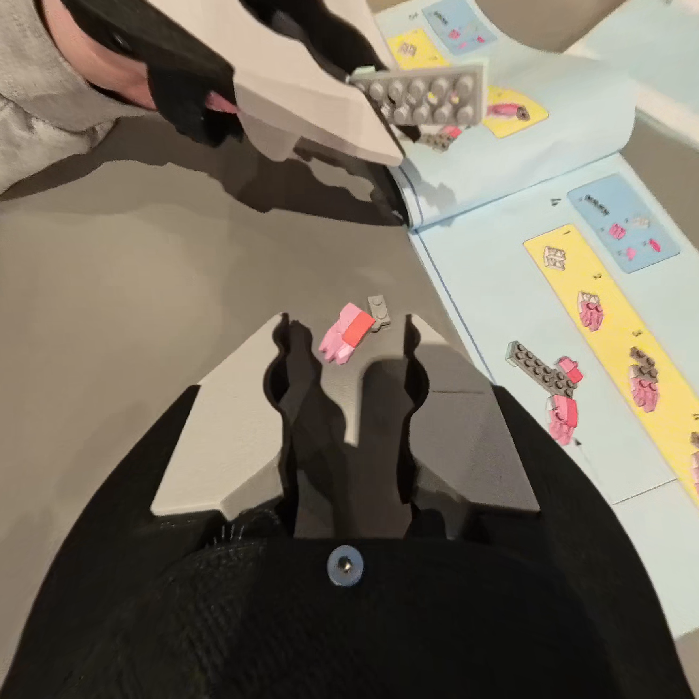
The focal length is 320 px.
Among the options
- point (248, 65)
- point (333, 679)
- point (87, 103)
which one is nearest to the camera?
point (333, 679)

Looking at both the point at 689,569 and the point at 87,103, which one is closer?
the point at 689,569

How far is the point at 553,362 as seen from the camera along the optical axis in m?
0.15

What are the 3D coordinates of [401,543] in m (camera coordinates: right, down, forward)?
(0.009, 0.032, 0.054)

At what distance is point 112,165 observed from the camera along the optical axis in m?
0.21

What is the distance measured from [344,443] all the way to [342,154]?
0.562ft

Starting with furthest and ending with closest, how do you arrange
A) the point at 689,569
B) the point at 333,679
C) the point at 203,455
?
the point at 689,569, the point at 203,455, the point at 333,679

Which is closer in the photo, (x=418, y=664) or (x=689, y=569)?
(x=418, y=664)

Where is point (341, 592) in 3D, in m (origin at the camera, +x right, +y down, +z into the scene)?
(-0.001, 0.036, 0.048)

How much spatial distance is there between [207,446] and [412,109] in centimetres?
12.6

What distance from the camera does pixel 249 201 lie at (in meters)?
0.19

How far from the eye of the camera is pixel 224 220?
7.43 inches

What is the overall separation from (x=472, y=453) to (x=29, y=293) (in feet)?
0.82

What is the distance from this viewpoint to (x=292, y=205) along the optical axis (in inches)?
7.39

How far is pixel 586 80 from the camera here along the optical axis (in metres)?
0.16

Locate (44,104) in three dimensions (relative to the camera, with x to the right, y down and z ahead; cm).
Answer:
(-16.8, -13.5, 17.3)

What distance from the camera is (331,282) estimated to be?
0.17 m

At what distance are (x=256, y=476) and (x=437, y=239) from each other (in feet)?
0.50

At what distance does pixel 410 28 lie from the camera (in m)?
0.22

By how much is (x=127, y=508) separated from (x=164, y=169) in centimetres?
21.8

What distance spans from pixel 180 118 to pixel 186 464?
0.14 metres

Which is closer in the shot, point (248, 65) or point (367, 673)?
point (367, 673)

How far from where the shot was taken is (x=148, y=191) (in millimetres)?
199
